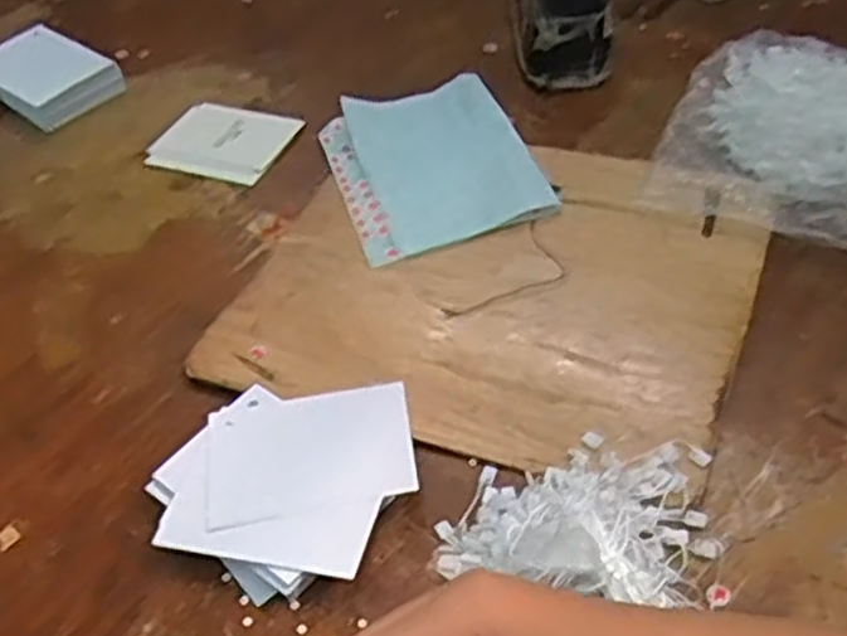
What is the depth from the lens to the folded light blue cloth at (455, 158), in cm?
60.7
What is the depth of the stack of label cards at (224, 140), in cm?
65.0
